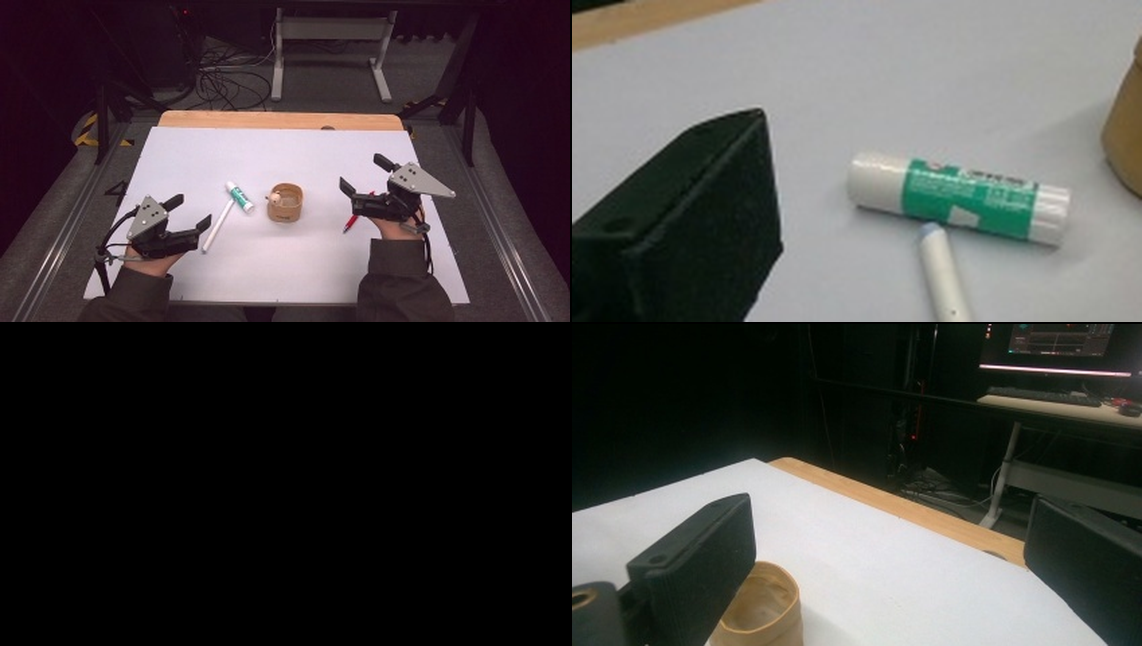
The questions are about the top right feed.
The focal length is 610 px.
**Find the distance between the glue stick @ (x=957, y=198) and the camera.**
around 10.0 in

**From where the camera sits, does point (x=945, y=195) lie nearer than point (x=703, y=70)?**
yes

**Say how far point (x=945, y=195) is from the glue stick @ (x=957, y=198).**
around 0.2 in

